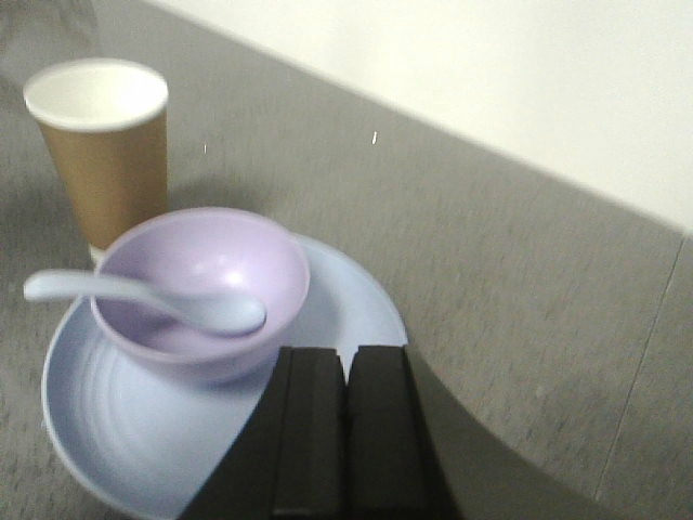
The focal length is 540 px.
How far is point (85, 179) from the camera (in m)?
0.361
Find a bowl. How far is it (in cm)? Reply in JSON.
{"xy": [200, 249], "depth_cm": 40.0}
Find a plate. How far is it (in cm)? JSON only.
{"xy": [141, 438], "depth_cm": 31.1}
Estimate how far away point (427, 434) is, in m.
0.082
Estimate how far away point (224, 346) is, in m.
0.363
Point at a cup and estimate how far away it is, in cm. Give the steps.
Position in the image: (97, 108)
Edges: (58, 170), (165, 123)
Size in pixels = √((165 − 58)² + (170 − 123)²) = 117 px
Real size ≈ 7.8 cm
Distance from the camera = focal length × real size / size in pixels = 540 × 7.8 / 117 = 36.0 cm
